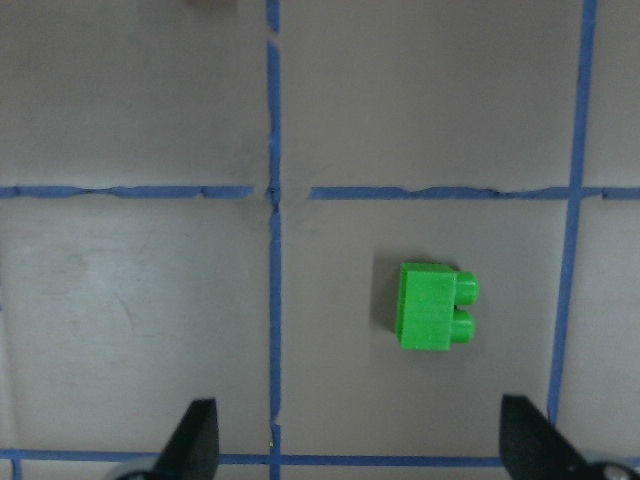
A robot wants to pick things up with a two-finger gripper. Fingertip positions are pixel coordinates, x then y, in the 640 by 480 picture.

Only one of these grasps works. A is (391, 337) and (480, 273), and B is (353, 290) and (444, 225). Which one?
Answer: A

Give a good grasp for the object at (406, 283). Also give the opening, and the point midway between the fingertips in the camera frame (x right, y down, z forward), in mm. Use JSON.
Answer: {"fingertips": [[384, 299], [482, 303]], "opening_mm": 80, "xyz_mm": [92, 50, 383]}

